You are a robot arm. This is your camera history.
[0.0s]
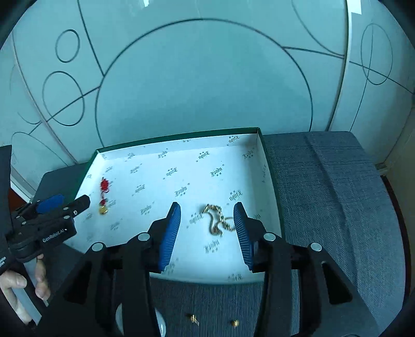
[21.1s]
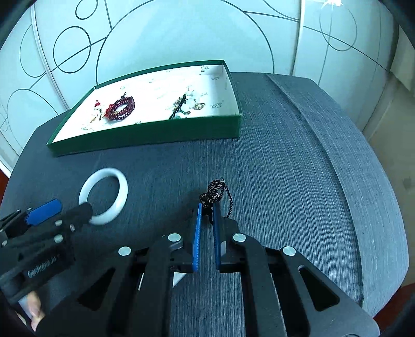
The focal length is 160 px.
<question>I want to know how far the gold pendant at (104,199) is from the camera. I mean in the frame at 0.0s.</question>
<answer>It's about 23.9 centimetres away.</answer>
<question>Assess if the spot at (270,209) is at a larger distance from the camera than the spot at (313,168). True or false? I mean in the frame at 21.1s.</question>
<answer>false</answer>
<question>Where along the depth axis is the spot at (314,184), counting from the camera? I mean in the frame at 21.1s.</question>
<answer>Approximately 14.4 centimetres.</answer>
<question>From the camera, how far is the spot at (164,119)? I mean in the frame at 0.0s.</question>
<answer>Roughly 29.4 centimetres from the viewpoint.</answer>
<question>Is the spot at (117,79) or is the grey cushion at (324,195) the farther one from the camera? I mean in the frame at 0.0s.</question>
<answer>The spot at (117,79) is further away.</answer>
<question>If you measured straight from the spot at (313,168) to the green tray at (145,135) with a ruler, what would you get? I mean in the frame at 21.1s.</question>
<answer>Around 20.2 centimetres, point to point.</answer>
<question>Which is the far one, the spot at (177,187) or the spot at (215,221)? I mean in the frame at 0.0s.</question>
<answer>That would be the spot at (177,187).</answer>
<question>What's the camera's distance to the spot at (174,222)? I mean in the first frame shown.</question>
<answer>Depth: 10.1 centimetres.</answer>
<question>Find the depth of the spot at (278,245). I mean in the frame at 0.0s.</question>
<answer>Somewhere near 6.8 centimetres.</answer>
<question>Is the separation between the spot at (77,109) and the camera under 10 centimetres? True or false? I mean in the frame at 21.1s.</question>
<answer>false</answer>
